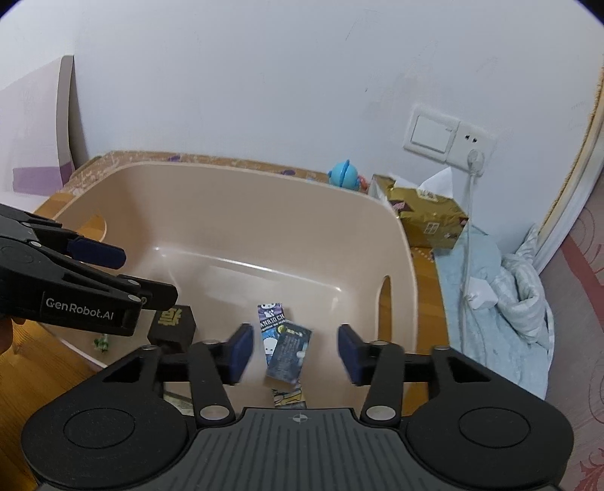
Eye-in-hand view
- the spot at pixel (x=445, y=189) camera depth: 15.2 in
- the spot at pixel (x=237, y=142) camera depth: 20.1 in
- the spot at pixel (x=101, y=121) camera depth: 19.5 in
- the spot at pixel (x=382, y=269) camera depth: 9.3 in
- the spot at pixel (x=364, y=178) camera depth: 20.1 in
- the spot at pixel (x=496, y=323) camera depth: 15.3 in
